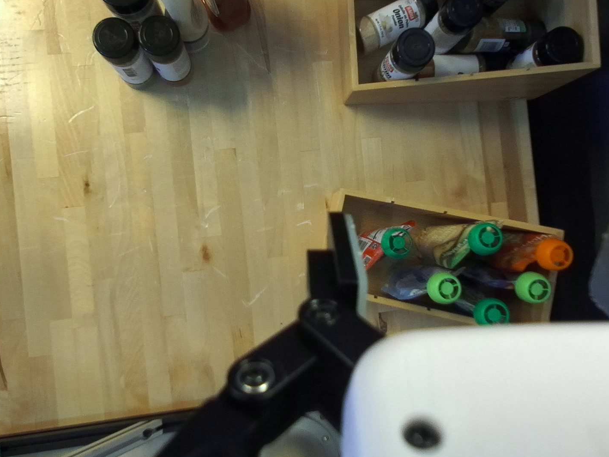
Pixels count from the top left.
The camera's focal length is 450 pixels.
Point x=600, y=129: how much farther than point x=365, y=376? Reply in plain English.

From the viewpoint, point x=600, y=129 is farther than point x=365, y=376 by approximately 629 mm.

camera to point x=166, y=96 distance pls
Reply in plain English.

The distance from the camera to point x=166, y=96 is 583 mm.

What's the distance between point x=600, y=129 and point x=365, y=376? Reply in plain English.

Straight-line distance, point x=600, y=129 to point x=365, y=376: 797 mm.

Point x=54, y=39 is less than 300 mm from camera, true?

no

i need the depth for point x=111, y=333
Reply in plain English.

The distance between the lens and point x=111, y=333 is 575 mm.

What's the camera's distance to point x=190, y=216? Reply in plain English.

The z-distance from the camera to point x=190, y=216 is 586 mm.

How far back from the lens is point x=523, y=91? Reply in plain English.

The camera sees point x=523, y=91 at a depth of 589 mm.

